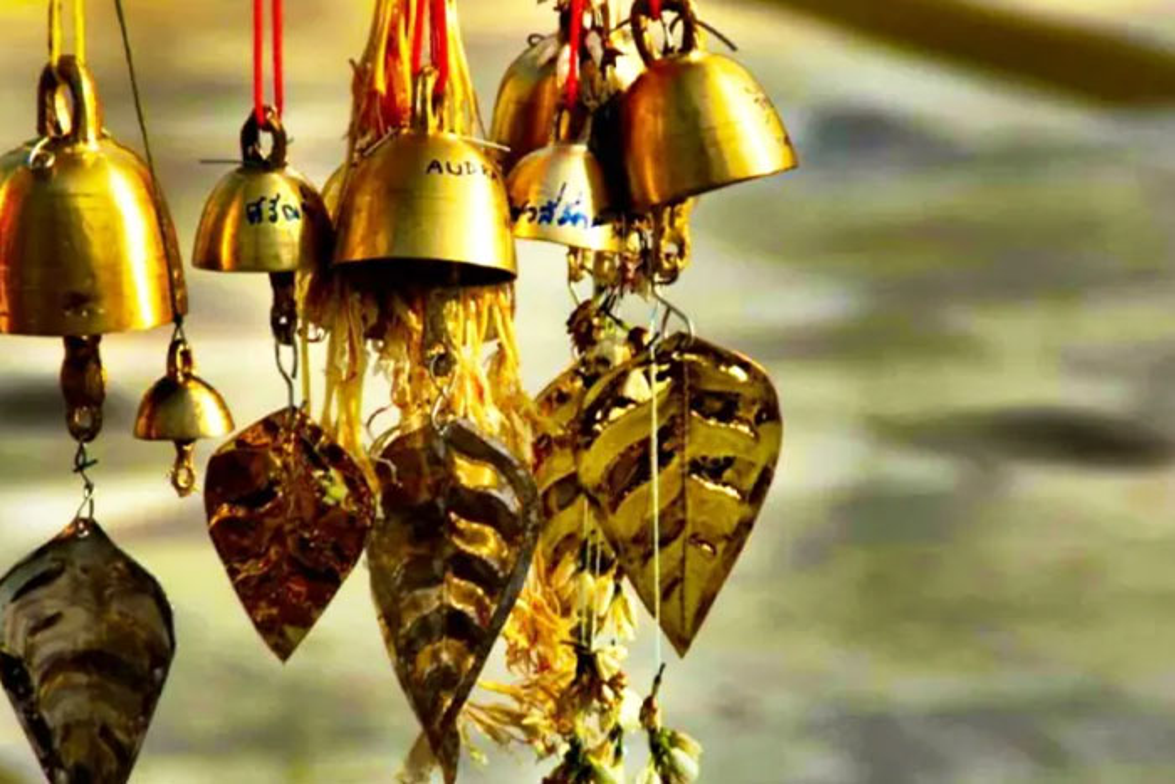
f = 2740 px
1. Any idea how wide the copper leaf pendant at pixel (690, 469) is? No need to be exact.
About 6 cm.
2. Any idea how wide the brass bell at pixel (427, 207) is? No need to be exact.
About 5 cm.
3. The length of the hanging wire at pixel (655, 474) is what? No need to be exact.
About 12 cm.
4. How far does the camera sit from the brass bell at pixel (427, 207)? No need to be exact.
About 78 cm.
